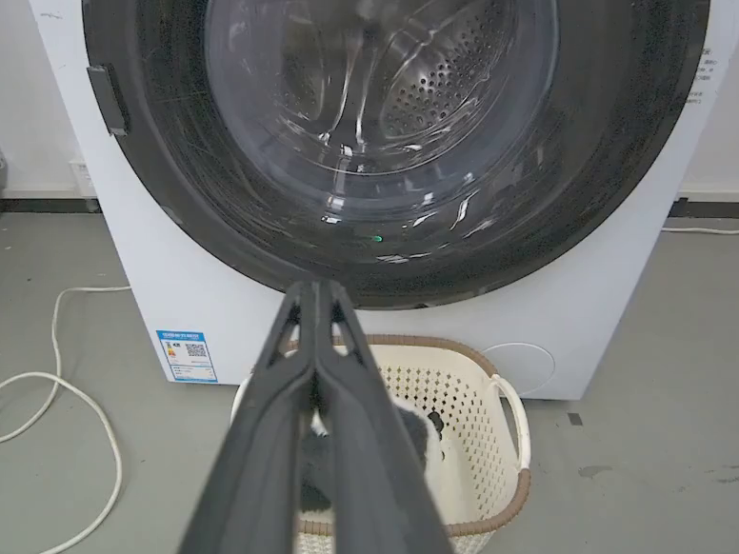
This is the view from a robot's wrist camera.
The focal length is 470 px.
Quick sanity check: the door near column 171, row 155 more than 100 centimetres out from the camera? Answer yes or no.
no
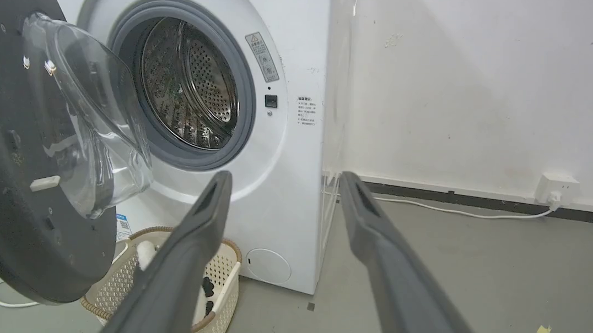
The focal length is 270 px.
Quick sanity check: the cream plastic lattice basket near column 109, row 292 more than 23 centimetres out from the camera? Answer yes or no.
yes
